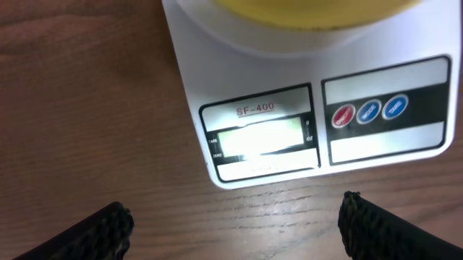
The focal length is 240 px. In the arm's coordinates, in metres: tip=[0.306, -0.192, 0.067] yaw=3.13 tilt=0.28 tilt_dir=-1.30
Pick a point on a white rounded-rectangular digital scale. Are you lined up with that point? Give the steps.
White rounded-rectangular digital scale: pixel (189, 66)
Spot straight below the gripper: (239, 165)
Offset right in the picture ≈ -0.030 m
Offset up in the picture ≈ 0.062 m
Picture right, in the arm's axes = (cos(yaw), sin(yaw)) = (cos(3.13), sin(3.13)) = (-1.000, 0.012)
Picture up, in the arm's axes = (-sin(yaw), cos(yaw)) = (-0.012, -1.000)
Move = offset right * picture right + offset up * picture up = -0.030 * (-1.000, 0.012) + 0.062 * (-0.012, -1.000) = (0.029, -0.062) m
New position = tip + move = (0.306, -0.192) + (0.029, -0.062) = (0.335, -0.254) m
Distance to move = sqrt(0.029^2 + (-0.062)^2) = 0.068 m
Lined up (within 0.02 m)? 0.068 >= 0.02, so no
